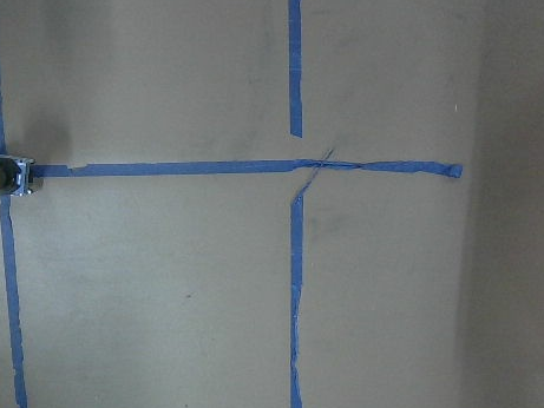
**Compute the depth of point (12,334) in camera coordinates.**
45.8 cm

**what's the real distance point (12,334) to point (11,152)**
15.6 cm

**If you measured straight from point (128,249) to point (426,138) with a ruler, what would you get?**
26.1 cm

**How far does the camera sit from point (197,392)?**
46.9 cm

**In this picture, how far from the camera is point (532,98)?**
45.1 cm

